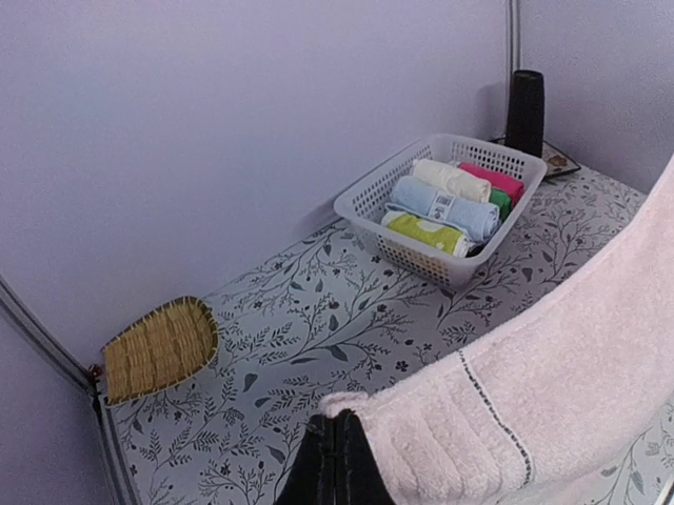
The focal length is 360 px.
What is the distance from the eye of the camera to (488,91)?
0.808 meters

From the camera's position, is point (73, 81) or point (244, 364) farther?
point (244, 364)

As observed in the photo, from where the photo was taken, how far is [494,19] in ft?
2.313

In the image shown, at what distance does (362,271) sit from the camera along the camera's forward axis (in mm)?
596

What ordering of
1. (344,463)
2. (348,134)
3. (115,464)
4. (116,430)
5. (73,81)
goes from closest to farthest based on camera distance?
(344,463), (73,81), (115,464), (116,430), (348,134)

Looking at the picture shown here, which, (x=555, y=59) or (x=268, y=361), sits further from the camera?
(x=555, y=59)

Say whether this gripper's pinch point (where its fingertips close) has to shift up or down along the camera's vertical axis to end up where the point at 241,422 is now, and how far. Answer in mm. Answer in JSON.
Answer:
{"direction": "down", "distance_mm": 176}

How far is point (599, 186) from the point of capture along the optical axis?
666 mm

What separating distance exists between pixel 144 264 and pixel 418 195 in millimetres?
448

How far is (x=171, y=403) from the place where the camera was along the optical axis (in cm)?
45.1

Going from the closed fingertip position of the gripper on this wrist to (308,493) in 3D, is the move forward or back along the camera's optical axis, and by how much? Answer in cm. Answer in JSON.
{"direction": "back", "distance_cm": 3.6}

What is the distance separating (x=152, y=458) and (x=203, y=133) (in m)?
0.464

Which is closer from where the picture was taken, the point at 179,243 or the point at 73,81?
the point at 73,81

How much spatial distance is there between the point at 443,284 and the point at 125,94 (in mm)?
527

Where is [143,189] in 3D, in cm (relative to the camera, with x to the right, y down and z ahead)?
(-27.4, -8.3, 46.5)

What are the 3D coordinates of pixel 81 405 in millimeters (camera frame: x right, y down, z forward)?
(-419, 263, 456)

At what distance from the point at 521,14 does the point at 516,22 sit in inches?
1.16

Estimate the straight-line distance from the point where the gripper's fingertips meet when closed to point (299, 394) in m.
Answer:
0.379

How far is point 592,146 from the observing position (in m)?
0.731

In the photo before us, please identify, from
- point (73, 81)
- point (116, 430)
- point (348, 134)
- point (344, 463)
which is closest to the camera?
point (344, 463)

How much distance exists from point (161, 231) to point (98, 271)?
12.1 cm

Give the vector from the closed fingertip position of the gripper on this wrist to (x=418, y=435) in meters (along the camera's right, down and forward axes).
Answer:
(0.031, 0.018, 0.025)

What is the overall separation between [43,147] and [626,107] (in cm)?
110.6

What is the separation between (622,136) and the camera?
64.3 cm

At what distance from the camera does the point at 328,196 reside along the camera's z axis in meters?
0.673

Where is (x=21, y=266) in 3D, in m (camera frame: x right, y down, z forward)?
(-0.456, 0.028, 0.387)

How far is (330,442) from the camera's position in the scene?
0.078m
